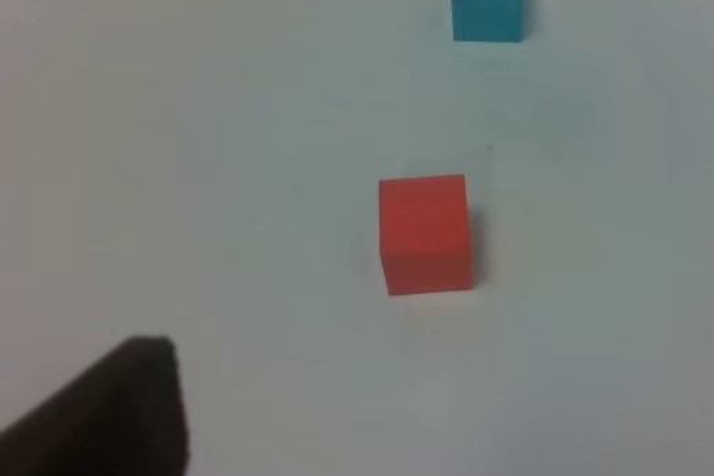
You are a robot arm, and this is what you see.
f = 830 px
From the tips of the fingers, how far forward along the approach axis is the red block, in inches? Round it.
approximately 9 inches

Should you shift left or right to be lined up with the red block?
left

